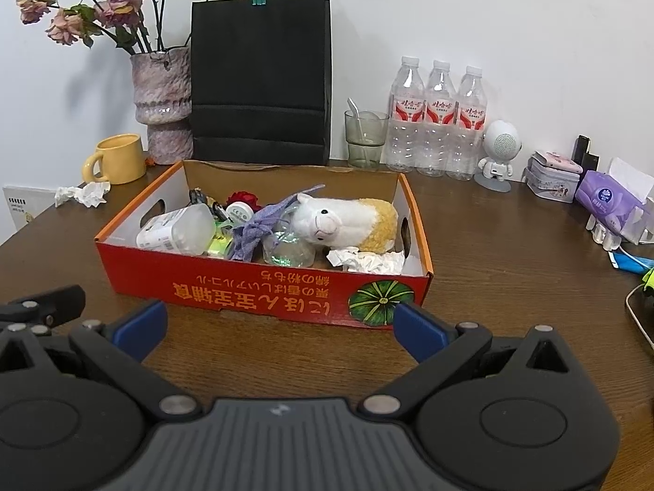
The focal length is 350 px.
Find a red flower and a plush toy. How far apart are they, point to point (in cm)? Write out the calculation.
Red flower: pixel (240, 196), depth ≈ 46.4 cm
Plush toy: pixel (364, 224), depth ≈ 35.4 cm
Difference in the image plane ≈ 14.6 cm
Depth difference = 46.4 − 35.4 = 11.0 cm
Distance = √(difference in the image plane² + depth difference²) = √(14.6² + 11.0²) = 18.3 cm
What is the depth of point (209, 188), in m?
0.53
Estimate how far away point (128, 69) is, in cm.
73.1
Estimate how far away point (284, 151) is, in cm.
62.2
